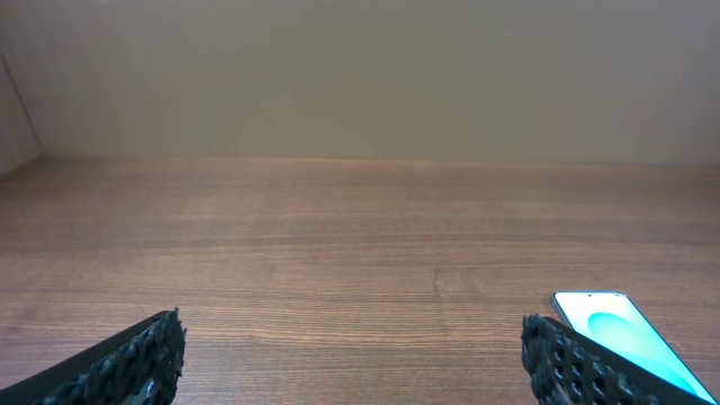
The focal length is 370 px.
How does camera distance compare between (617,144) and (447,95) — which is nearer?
(447,95)

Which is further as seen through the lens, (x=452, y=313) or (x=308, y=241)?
(x=308, y=241)

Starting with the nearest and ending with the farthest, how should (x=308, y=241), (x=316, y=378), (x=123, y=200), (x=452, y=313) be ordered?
(x=316, y=378), (x=452, y=313), (x=308, y=241), (x=123, y=200)

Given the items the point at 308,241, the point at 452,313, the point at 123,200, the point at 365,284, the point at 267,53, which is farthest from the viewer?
the point at 267,53

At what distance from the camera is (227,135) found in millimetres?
617

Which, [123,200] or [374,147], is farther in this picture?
[374,147]

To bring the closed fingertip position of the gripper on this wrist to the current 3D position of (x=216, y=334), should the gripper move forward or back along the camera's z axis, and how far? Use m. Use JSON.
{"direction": "forward", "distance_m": 0.209}

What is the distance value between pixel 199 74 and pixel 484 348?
21.55 inches

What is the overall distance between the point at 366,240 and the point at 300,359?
0.169 m

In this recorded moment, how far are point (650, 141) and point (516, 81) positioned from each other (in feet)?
0.877

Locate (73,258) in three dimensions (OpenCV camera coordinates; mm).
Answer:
(-309, 59, 388)

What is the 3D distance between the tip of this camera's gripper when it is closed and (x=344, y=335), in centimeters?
22.5

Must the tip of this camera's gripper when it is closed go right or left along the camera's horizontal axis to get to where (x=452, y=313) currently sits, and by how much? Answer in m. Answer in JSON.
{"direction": "right", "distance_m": 0.084}

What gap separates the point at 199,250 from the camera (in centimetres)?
40.3

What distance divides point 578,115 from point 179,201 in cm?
62.8

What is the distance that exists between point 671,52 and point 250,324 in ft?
2.258

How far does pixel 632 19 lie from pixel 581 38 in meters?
0.071

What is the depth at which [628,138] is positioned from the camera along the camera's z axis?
2.003 feet

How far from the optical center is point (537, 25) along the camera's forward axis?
524mm

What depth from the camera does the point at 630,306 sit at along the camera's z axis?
1.071 feet

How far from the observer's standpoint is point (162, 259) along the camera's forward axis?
0.388 meters

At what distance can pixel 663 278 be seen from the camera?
0.374 m

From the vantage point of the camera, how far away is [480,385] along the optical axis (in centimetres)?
26.9

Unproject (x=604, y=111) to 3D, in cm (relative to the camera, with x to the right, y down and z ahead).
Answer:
(39.7, -14.9, 58.7)

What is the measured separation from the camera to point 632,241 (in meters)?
0.431

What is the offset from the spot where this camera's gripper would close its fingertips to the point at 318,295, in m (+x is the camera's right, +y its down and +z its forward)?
(-0.039, 0.054, 0.252)

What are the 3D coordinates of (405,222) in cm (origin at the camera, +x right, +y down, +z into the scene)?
(5.6, 2.4, 45.9)
